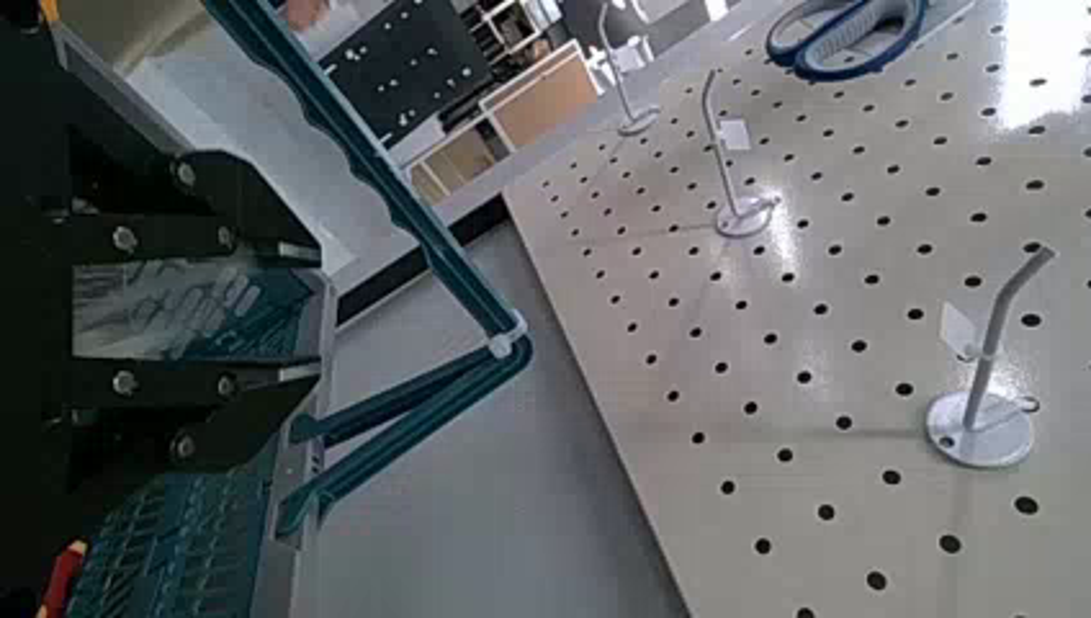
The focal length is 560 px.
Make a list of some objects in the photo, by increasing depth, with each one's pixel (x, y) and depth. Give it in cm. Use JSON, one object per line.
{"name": "white pegboard", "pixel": [762, 400], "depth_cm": 26.7}
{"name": "blue-grey scissors", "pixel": [822, 39], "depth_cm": 27.3}

